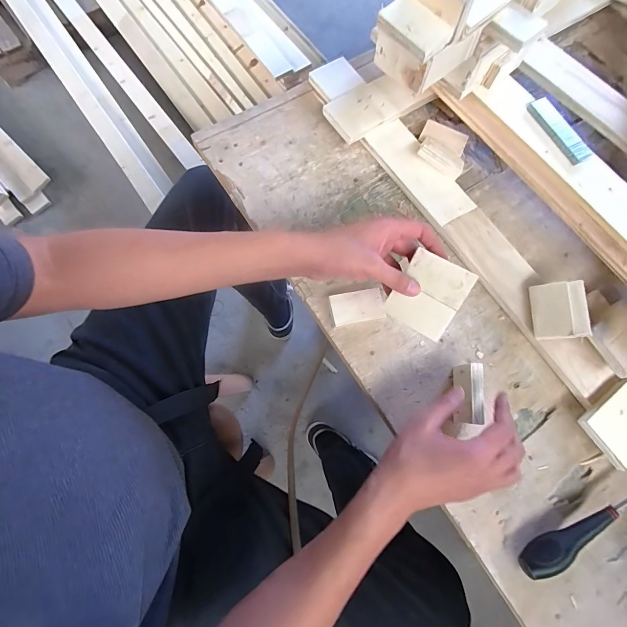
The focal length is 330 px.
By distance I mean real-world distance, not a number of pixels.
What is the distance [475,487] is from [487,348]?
0.21 m

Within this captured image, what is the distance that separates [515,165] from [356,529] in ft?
1.84

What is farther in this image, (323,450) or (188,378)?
(323,450)

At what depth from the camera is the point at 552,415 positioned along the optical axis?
46.0 centimetres

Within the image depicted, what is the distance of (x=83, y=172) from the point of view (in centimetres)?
144.4

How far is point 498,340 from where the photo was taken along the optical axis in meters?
0.48

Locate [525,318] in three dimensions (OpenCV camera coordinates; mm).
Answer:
(301, 7, 475)

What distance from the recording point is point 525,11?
1.318 ft

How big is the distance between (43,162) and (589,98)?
1.86 m

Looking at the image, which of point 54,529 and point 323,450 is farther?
point 323,450

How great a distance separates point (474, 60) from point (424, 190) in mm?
173

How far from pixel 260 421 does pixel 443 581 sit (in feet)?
2.54

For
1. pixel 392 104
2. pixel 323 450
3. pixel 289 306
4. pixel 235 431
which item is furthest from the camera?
pixel 289 306

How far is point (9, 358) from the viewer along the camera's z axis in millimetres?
267

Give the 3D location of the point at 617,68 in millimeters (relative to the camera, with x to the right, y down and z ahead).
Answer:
(605, -488, 664)

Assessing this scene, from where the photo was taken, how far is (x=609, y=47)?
2.217 feet

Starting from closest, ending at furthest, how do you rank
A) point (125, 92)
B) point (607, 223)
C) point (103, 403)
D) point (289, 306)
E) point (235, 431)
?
point (103, 403) < point (607, 223) < point (235, 431) < point (289, 306) < point (125, 92)

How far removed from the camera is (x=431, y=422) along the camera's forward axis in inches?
14.47

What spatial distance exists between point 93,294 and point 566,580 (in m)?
0.65

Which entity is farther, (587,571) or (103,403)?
(587,571)

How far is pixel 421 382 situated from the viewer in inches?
18.11

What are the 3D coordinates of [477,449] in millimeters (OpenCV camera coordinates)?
(163, 136, 333)

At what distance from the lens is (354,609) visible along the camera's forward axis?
493mm
